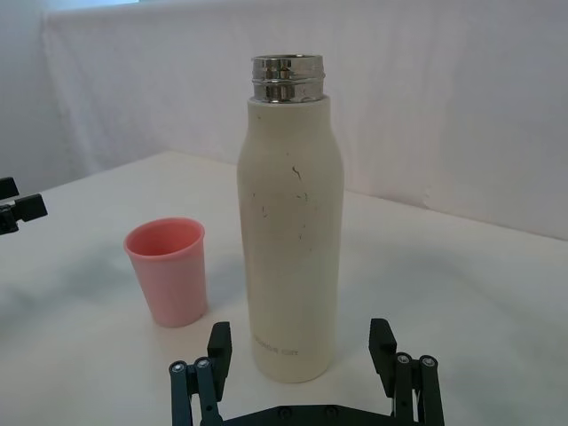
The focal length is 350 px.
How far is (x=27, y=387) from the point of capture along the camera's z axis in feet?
0.869

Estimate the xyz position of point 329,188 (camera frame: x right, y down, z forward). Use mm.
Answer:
(24, -17, 199)

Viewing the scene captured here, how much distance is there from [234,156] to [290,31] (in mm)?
257

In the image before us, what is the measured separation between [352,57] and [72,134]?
0.832 metres

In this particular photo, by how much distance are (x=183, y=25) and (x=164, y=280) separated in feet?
1.679

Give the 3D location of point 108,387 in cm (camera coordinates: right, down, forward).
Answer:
(-13.6, 12.9, 26.3)

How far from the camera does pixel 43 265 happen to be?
40.9cm

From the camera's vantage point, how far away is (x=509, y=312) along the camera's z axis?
1.064 feet

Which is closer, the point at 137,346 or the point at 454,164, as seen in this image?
the point at 137,346

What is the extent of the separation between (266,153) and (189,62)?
0.540 meters

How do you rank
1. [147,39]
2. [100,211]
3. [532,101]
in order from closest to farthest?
[532,101]
[100,211]
[147,39]

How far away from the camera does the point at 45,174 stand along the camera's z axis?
937mm

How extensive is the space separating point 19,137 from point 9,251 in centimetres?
58.4

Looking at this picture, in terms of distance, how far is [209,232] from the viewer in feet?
1.564

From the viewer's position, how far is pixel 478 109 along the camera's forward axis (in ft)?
1.387

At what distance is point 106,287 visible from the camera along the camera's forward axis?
372mm

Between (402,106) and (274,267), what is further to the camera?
(402,106)

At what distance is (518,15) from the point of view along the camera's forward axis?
365 millimetres

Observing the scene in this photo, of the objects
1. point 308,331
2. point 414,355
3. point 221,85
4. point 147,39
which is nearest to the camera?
point 308,331

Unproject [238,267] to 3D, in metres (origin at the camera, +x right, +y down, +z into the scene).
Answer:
(-0.056, 0.056, 0.399)

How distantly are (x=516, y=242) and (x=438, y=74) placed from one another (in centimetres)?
23.2

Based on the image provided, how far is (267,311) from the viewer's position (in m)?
0.234

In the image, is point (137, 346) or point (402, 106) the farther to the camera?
point (402, 106)
